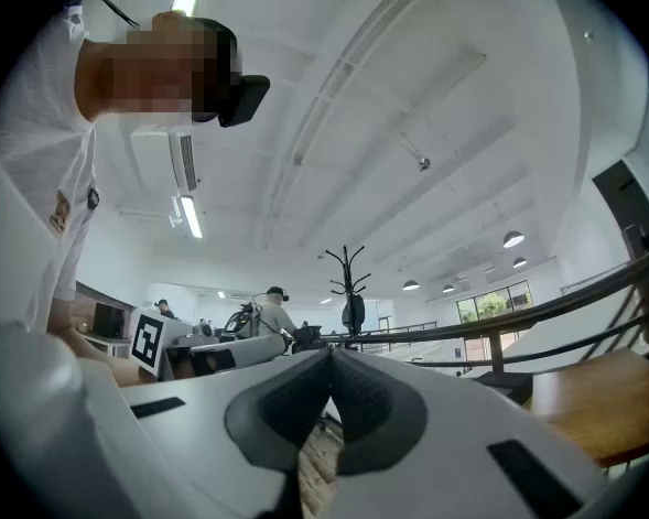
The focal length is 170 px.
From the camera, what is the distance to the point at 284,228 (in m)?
5.283

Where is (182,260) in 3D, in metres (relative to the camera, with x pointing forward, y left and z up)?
(4.806, 4.946, 0.004)

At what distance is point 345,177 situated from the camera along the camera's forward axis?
3.757 m

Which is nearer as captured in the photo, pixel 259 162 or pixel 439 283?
pixel 259 162

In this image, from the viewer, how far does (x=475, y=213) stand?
14.640ft

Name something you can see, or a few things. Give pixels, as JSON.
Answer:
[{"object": "coat stand", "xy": [349, 276]}, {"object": "curved railing", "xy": [593, 289]}]

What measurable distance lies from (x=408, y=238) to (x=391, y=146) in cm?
416.3

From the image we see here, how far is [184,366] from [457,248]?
8732 mm

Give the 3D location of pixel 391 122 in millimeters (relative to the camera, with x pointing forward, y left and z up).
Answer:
(2526, -1247, 2594)

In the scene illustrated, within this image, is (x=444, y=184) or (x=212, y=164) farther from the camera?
(x=444, y=184)

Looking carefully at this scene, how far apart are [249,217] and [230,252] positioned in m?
1.829

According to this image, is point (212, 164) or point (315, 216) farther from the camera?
point (315, 216)

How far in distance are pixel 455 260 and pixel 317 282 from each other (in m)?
6.833

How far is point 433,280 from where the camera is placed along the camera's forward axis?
320.22 inches

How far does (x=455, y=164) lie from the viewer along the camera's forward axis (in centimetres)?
314.0

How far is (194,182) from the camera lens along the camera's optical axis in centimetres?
233.0

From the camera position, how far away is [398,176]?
3.732 meters

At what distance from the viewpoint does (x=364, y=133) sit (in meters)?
2.771
